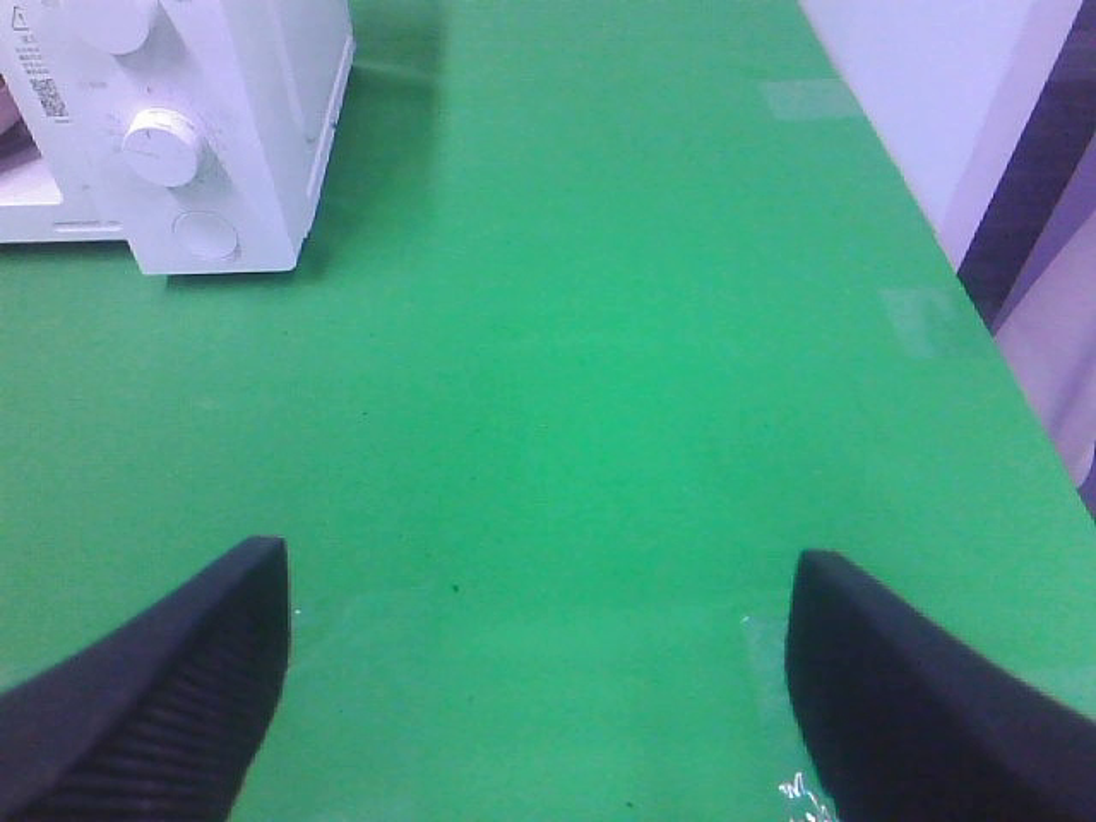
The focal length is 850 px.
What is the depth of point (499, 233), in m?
0.551
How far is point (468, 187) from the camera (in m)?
0.585
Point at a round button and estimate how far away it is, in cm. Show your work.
Position in the image: (161, 144)
Opposite edges: (151, 182), (175, 112)
Size in the image = √((175 - 151)² + (182 - 112)²) = 74 px
Physical size ≈ 3.7 cm
Depth = focal length · physical size / size in the image = 850 · 3.7 / 74 = 42.5 cm
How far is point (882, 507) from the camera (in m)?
0.409
